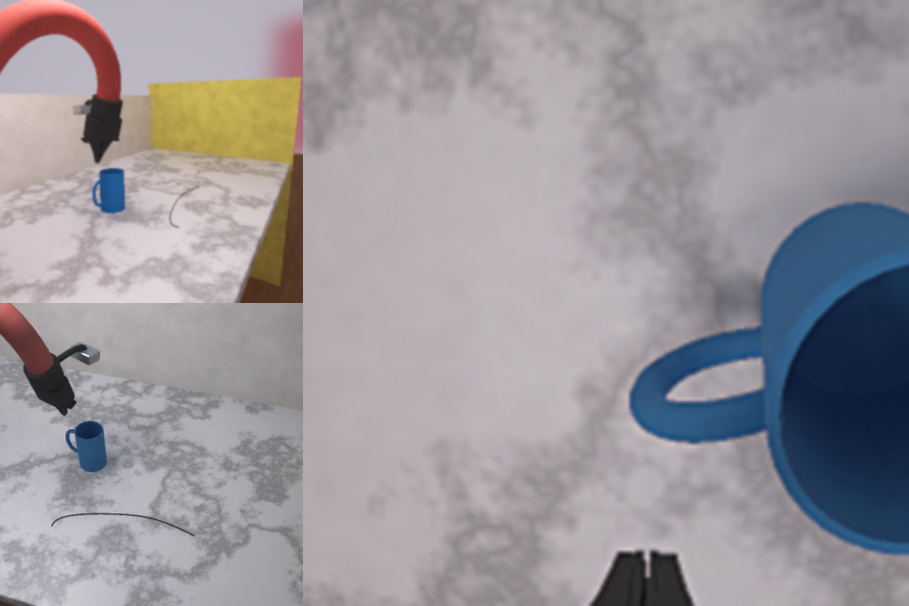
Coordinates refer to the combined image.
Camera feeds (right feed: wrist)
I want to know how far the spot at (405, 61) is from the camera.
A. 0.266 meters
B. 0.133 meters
A
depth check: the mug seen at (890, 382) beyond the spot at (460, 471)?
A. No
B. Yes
A
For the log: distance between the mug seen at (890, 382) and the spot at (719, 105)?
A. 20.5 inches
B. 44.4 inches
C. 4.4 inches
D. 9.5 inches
C
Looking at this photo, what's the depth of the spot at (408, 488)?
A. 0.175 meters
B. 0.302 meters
B
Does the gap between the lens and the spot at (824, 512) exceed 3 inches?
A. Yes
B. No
A
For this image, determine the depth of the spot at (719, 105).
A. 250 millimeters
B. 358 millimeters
A
